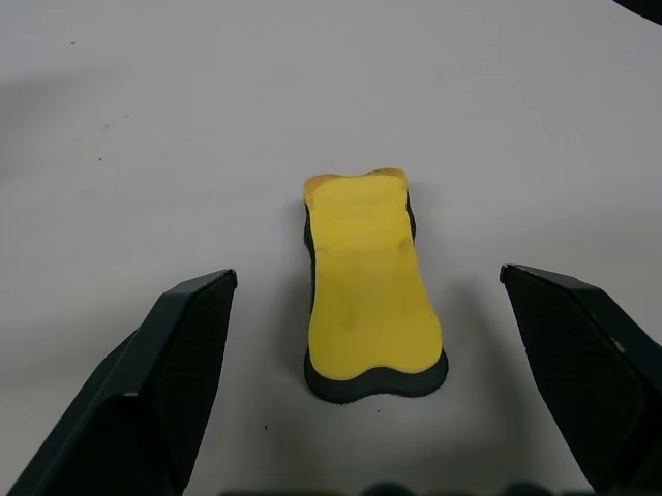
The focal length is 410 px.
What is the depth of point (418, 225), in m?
0.138
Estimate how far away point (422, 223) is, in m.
0.138
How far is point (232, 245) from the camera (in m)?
0.138
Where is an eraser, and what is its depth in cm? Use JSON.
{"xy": [371, 285], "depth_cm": 10.6}
